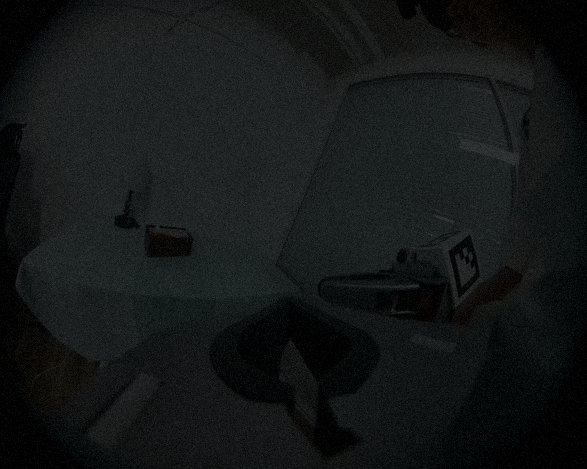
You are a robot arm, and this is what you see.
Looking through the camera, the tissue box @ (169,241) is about 0.48 meters away.
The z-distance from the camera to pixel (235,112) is 0.72 meters.
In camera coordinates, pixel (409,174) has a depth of 0.52 meters.
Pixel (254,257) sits 0.92 meters from the camera.
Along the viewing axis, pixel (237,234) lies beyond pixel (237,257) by 0.26 meters.
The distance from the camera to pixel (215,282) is 0.51 meters.
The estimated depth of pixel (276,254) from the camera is 1.03 meters.
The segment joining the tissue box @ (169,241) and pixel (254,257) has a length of 0.53 meters.
